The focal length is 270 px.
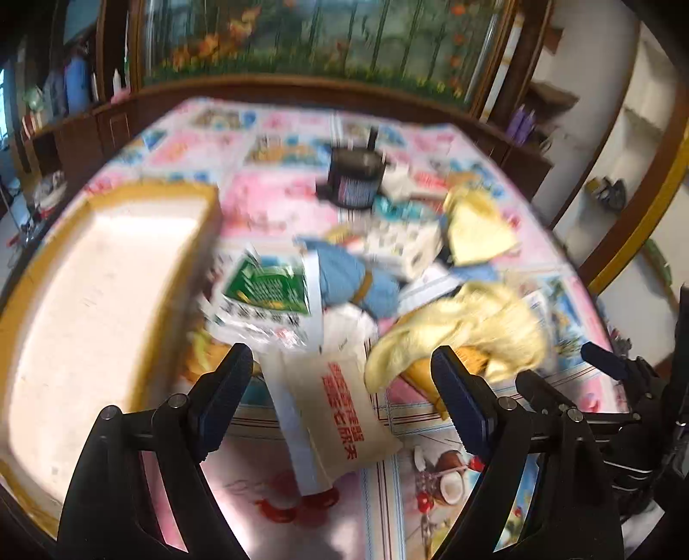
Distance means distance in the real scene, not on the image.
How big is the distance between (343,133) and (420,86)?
99.0 centimetres

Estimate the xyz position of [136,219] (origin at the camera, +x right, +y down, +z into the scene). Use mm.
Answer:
(-204, -62, 201)

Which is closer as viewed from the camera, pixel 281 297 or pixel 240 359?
pixel 240 359

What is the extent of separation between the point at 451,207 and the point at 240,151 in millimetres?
293

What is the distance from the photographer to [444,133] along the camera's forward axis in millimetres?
523

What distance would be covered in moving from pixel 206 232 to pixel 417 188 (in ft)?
0.707

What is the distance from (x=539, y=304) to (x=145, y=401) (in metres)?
0.310

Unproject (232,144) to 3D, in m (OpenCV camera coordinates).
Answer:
(-0.167, -0.211, 0.343)

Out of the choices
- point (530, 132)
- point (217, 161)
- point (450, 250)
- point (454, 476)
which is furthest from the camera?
point (530, 132)

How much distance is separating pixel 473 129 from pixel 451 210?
131.2 centimetres

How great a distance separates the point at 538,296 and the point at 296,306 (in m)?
0.228

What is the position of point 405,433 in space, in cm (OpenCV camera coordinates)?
(4.0, 9.5, 14.3)

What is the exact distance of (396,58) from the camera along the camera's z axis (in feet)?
3.008

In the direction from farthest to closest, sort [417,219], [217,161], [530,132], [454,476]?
[530,132] → [217,161] → [417,219] → [454,476]

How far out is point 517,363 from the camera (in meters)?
0.136

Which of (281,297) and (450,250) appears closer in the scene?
(281,297)

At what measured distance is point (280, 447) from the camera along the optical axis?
127 millimetres

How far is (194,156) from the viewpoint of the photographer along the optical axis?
12.00 inches

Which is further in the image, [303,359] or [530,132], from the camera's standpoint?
[530,132]

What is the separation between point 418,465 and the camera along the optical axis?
0.427 feet

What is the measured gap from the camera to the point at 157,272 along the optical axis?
17.8cm

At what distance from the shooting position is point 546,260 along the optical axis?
0.286 m

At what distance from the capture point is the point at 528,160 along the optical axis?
1.096 m
